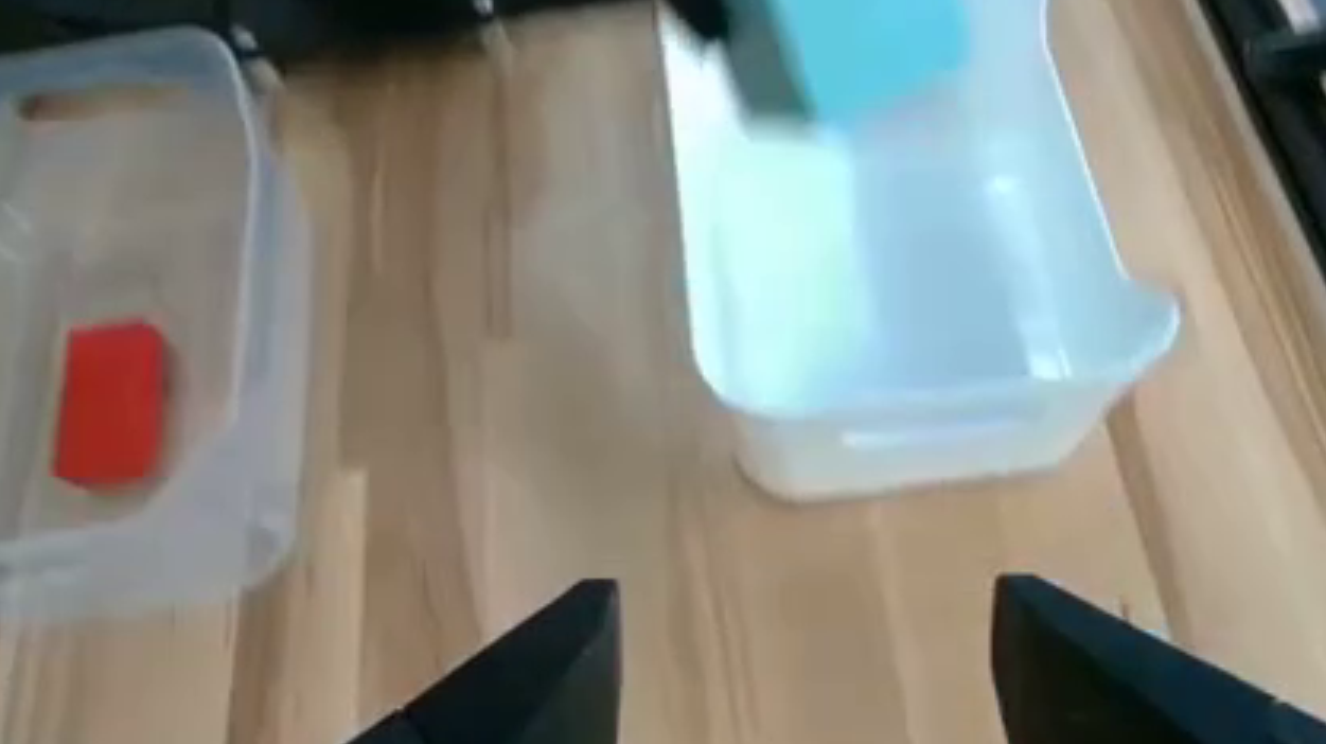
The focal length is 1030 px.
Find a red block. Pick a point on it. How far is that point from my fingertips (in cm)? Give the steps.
Where the fingertips would meet: pixel (823, 618), depth ≈ 10.9 cm
Red block: pixel (112, 379), depth ≈ 38.5 cm
Ahead = object depth − fingertip depth = 38.5 − 10.9 = 27.6 cm
Right of the fingertips ≈ -24.1 cm
Down from the fingertips ≈ -4.2 cm
Distance = √(ahead² + right² + down²) = √(27.6² + (-24.1)² + (-4.2)²) = 36.9 cm
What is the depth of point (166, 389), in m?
0.401
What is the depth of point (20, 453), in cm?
39.3
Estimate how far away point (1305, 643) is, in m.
0.329
